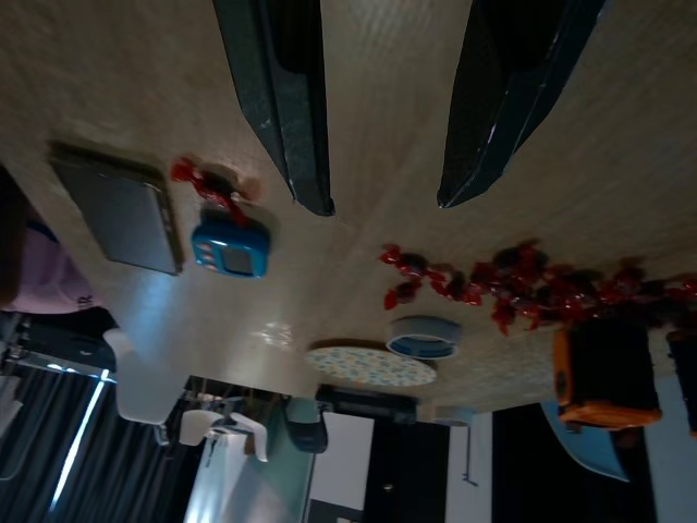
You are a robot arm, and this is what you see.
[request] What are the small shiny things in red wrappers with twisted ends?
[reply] Wrapped candies
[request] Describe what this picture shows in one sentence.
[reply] An upside-down view from a gripper with two dark jaws shows a table with red-wrapped candies, a phone-like dark slab, a small blue device, a roll of tape and a patterned round object, with chairs and a room beyond.
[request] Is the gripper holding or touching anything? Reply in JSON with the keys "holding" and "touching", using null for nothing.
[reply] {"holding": null, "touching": null}
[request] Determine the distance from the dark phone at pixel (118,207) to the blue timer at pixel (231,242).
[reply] 3.4 inches.
